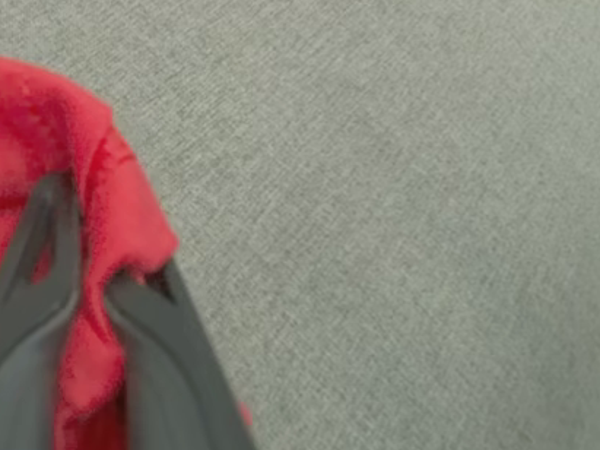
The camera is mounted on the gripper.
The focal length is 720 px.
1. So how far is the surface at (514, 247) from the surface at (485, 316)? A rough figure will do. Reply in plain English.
The distance from the surface at (514, 247) to the surface at (485, 316) is 34 millimeters.
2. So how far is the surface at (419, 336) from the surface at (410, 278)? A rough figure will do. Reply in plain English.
The distance from the surface at (419, 336) to the surface at (410, 278) is 18 millimeters.
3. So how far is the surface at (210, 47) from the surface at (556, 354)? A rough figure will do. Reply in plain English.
The distance from the surface at (210, 47) to the surface at (556, 354) is 145 millimeters.
